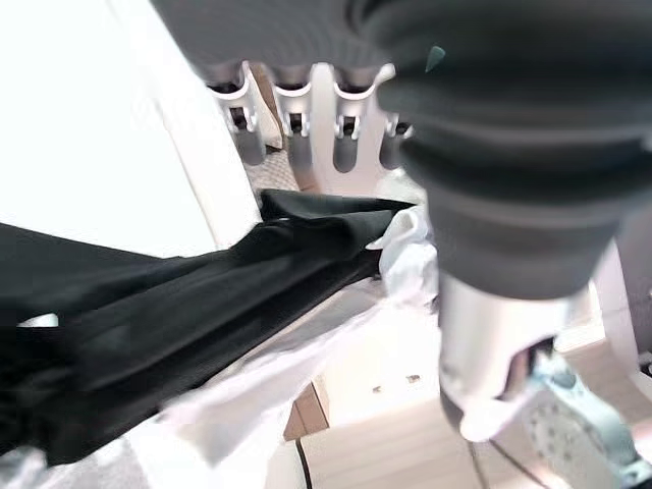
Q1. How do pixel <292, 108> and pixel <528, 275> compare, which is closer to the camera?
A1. pixel <528, 275>

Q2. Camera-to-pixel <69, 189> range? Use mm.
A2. 474 millimeters

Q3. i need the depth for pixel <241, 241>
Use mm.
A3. 268 millimeters

